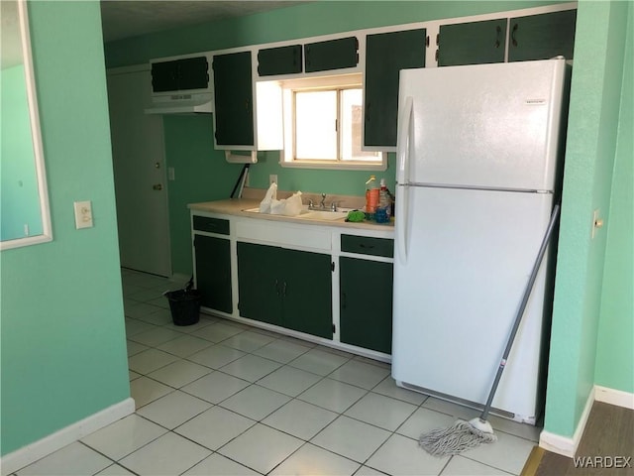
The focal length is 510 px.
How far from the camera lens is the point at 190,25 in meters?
4.32

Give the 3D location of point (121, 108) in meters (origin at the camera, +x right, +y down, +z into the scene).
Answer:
(-1.98, -1.31, 5.13)

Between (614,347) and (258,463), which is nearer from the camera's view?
(258,463)

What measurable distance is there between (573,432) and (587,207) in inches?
39.8

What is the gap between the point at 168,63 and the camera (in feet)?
13.7

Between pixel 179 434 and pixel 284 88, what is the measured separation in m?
2.55

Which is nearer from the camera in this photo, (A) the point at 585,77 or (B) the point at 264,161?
(A) the point at 585,77

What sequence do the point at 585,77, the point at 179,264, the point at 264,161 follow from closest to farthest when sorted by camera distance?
the point at 585,77 → the point at 264,161 → the point at 179,264

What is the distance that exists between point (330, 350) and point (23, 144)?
215 centimetres

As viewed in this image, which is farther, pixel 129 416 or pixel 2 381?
pixel 129 416

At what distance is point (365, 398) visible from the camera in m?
2.77

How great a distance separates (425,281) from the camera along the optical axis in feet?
8.57

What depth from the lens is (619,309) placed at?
8.62ft

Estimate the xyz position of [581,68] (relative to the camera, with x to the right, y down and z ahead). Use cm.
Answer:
(105, -67, 201)

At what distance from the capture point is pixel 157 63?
4.25 metres

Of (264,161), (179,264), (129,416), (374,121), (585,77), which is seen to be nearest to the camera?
(585,77)

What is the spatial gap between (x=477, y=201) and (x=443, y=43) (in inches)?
41.6

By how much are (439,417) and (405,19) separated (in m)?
2.41

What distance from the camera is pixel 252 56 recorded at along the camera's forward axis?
3.63 meters

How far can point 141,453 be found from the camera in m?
2.29

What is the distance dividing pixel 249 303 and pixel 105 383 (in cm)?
135

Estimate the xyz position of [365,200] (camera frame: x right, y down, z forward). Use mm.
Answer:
(340, -263, 3588)

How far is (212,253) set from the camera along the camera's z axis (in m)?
3.85
